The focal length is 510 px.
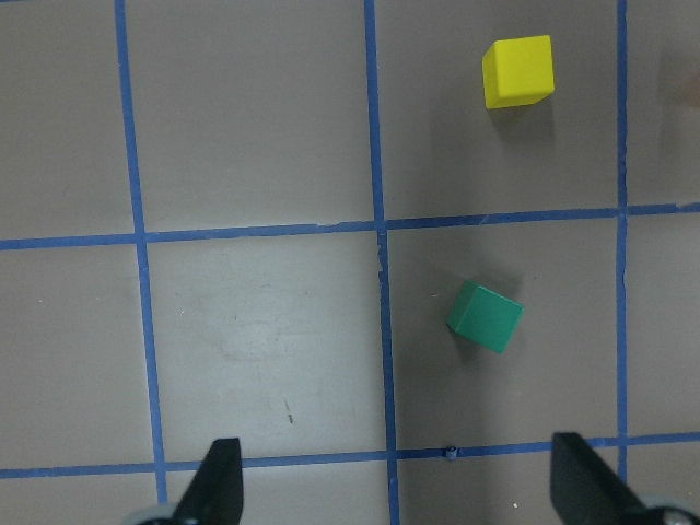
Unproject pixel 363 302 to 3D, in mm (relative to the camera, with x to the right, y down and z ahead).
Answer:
(11, 38, 509)

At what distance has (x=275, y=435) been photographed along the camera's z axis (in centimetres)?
52.1

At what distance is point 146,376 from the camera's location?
51.4 centimetres

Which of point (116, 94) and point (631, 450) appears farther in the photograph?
point (631, 450)

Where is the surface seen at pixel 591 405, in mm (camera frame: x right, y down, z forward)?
(245, 145, 522)

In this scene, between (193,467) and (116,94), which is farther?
(193,467)

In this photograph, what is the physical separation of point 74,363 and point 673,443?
0.622 metres

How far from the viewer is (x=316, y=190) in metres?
0.498

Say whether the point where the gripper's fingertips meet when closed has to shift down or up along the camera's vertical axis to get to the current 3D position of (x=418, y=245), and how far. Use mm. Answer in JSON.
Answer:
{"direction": "up", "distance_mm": 76}

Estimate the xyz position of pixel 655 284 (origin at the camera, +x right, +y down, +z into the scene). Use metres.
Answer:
(0.305, 0.021, 0.511)

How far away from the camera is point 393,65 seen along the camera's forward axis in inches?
19.21

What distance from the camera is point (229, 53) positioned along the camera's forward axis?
1.592 ft

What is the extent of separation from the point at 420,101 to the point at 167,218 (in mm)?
272

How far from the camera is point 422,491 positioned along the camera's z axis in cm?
52.9

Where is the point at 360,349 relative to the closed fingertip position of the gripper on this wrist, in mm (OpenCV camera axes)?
(-5, 29, 353)

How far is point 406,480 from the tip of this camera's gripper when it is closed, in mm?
406

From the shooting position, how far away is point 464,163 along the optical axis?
49.8 centimetres

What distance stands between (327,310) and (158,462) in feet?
0.776

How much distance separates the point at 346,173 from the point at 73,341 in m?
0.321

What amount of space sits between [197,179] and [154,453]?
28.3cm

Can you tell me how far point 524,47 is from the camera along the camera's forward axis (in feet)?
1.441

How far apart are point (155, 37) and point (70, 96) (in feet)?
0.329

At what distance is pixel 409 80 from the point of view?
490 mm

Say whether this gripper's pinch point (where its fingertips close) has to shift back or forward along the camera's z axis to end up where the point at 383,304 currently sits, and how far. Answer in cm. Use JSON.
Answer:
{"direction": "forward", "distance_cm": 34.9}
